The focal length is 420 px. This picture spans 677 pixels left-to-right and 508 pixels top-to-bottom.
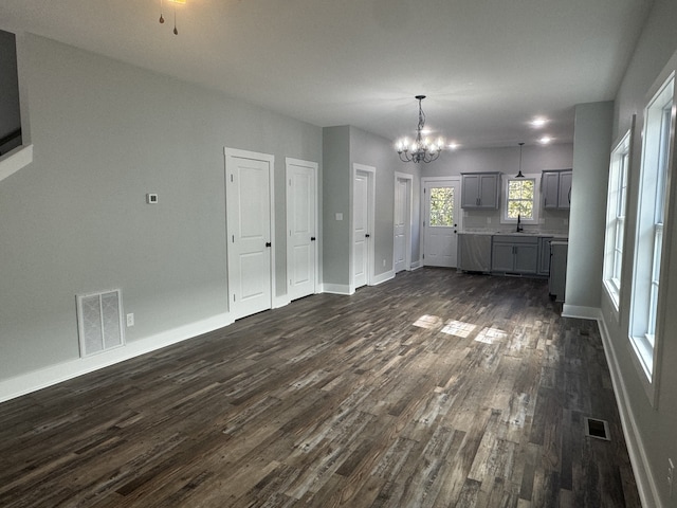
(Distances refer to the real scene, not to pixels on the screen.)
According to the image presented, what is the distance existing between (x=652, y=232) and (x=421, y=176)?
24.8ft

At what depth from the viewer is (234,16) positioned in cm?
292

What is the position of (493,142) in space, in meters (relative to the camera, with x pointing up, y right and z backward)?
(2.26, 3.14, -8.55)

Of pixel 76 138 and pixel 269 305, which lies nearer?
pixel 76 138

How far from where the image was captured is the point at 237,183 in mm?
5199

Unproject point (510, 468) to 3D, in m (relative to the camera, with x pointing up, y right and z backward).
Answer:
(-1.17, 0.94, -2.32)

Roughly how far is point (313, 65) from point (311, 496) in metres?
3.46

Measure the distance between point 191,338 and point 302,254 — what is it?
2367 mm

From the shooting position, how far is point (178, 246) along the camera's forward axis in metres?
4.45

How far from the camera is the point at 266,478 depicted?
222 centimetres

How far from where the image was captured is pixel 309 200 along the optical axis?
6664 millimetres

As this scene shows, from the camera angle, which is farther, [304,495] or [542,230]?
[542,230]

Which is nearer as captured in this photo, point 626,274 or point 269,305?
point 626,274

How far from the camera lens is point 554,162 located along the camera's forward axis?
8.80 meters

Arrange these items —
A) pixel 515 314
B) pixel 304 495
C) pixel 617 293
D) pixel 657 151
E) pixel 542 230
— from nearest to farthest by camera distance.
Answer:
pixel 304 495, pixel 657 151, pixel 617 293, pixel 515 314, pixel 542 230

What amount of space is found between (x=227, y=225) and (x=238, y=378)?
6.94 ft

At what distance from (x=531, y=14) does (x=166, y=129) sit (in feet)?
11.0

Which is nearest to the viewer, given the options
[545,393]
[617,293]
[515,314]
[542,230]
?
[545,393]

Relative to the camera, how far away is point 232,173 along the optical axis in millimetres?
5094

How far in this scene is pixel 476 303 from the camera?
20.7 feet

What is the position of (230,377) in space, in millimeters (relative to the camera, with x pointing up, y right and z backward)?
(-1041, -916, -3566)

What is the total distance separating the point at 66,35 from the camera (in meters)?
3.24

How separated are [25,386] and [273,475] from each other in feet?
7.58
